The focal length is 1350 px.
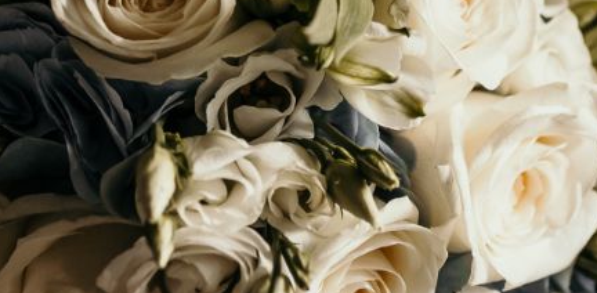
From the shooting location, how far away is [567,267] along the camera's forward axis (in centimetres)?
63

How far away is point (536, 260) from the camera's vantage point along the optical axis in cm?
59

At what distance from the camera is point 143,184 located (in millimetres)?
492

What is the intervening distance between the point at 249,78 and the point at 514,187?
0.14 metres

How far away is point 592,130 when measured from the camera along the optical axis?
23.2 inches

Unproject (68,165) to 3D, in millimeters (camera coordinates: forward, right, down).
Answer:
(557, -95, 8)

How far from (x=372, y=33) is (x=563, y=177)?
0.41 ft

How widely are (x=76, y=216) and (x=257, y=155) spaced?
0.09 metres

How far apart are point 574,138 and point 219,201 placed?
17 cm

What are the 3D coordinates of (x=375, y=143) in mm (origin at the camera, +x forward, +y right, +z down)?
(552, 31, -1)

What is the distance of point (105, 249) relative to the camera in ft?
1.82

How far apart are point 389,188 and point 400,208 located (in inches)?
1.5

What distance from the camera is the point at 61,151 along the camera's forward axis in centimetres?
55

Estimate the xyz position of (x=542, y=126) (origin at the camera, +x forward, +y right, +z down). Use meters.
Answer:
(0.57, 0.10, -0.01)

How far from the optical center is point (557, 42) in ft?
2.06

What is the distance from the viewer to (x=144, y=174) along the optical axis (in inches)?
19.4

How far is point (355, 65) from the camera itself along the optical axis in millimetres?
527

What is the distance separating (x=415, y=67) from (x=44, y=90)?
0.15m
